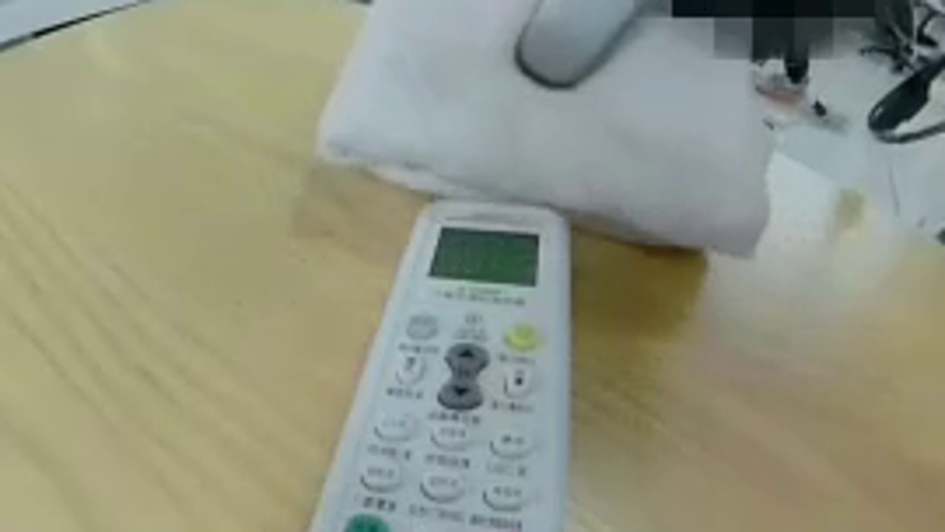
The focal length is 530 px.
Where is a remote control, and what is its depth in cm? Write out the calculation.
Pixel: (449, 425)
Endpoints: (346, 420), (568, 450)
Size in pixels = √((568 − 346)² + (450 − 420)²) = 224 px
Real size ≈ 4.6 cm
Depth = focal length × real size ÷ size in pixels = 530 × 4.6 ÷ 224 = 10.9 cm
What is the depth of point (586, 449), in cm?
13.2
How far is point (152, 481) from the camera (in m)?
0.119
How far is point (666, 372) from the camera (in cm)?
15.1
